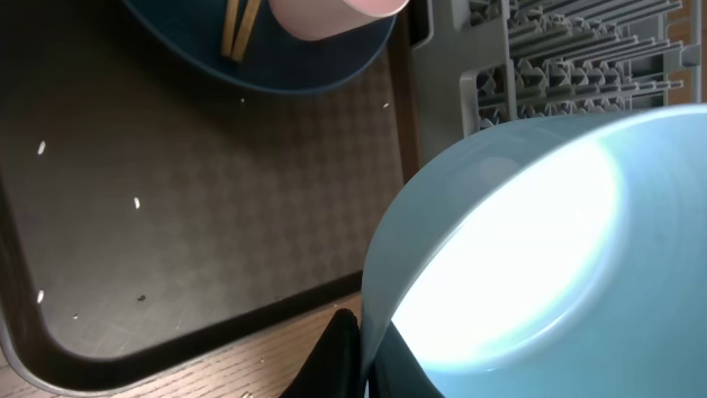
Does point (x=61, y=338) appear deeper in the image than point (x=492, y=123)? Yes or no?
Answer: No
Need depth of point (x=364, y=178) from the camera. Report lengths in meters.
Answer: It's 0.318 m away.
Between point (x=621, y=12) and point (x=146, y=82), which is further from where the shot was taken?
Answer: That's point (x=621, y=12).
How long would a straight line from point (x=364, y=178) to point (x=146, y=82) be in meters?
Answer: 0.175 m or so.
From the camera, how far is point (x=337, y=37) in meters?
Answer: Its depth is about 0.274 m.
